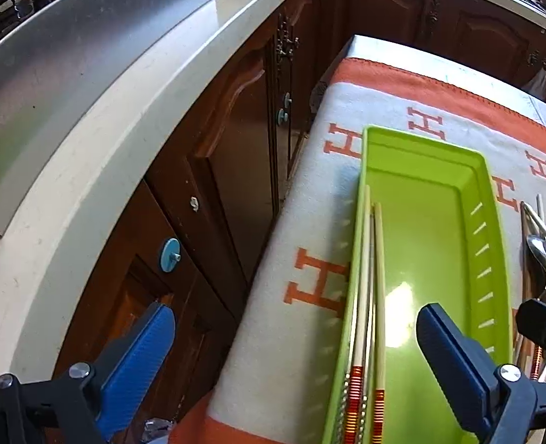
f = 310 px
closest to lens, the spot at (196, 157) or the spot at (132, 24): spot at (132, 24)
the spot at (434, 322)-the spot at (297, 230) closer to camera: spot at (434, 322)
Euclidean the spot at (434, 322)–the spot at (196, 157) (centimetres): 30
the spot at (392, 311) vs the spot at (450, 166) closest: spot at (392, 311)
